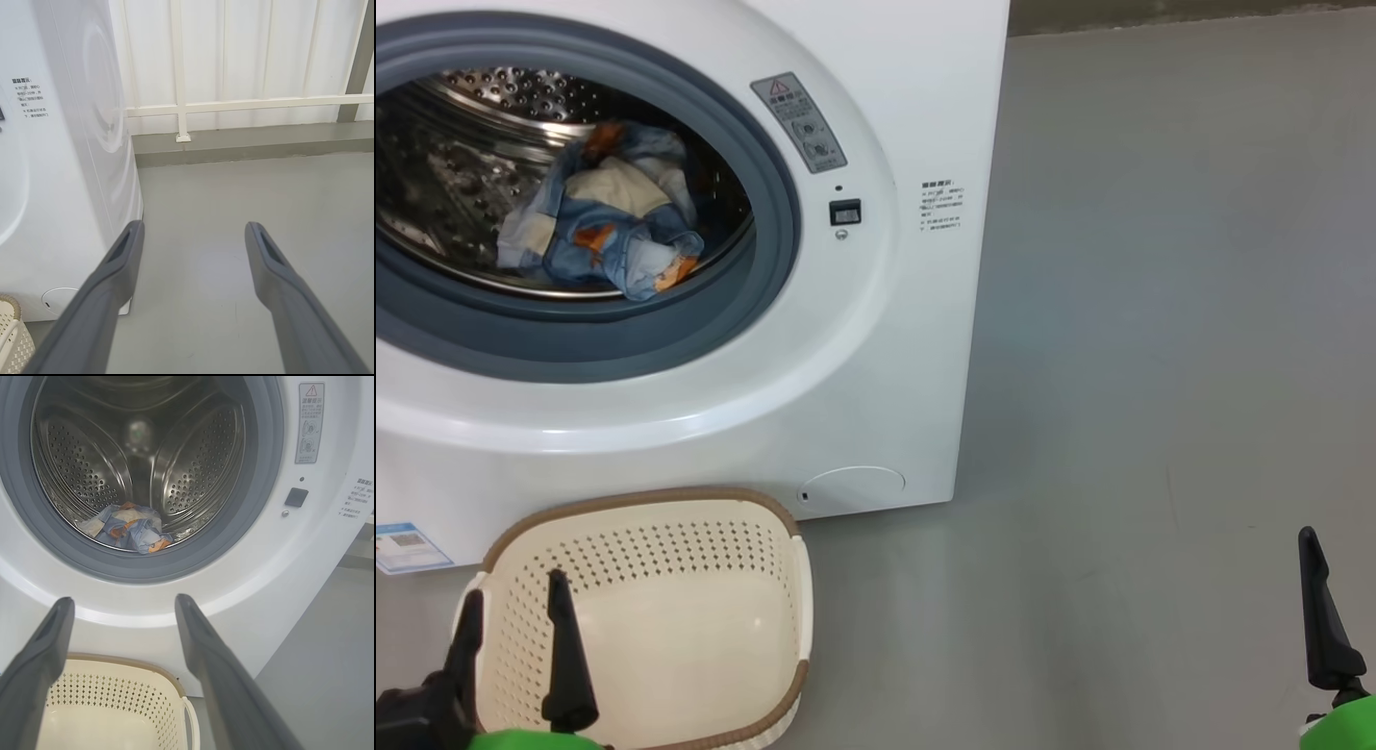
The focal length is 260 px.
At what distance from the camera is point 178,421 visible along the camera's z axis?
1.756 feet

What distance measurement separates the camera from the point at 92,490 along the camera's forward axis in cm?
56.2

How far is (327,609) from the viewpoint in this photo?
97.2 cm

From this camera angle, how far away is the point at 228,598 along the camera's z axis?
15.52 inches

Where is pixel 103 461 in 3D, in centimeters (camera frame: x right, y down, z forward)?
(-18.8, -23.4, 55.8)

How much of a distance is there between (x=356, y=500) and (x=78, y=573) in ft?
1.152

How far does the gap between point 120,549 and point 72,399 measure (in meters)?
0.313

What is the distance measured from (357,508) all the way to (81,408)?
485 mm

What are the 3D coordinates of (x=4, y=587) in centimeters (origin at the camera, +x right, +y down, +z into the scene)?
(-25.4, 3.6, 31.6)

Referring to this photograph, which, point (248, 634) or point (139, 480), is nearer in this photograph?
point (248, 634)

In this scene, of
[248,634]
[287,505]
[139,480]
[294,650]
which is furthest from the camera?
[294,650]

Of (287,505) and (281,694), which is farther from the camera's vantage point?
(281,694)

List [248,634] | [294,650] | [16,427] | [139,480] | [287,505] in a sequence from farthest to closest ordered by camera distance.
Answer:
[294,650] → [139,480] → [248,634] → [287,505] → [16,427]

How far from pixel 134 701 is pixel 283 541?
0.370 metres

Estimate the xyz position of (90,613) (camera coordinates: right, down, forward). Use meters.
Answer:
(-0.148, 0.081, 0.378)

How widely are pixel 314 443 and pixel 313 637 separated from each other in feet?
2.213

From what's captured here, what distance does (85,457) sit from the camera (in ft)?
1.717

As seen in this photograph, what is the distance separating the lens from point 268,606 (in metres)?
0.403

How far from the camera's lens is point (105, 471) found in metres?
0.570

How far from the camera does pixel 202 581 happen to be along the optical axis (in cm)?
38.2

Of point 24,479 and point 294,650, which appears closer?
point 24,479

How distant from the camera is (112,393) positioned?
1.554 feet

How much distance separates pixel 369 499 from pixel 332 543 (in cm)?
6.1
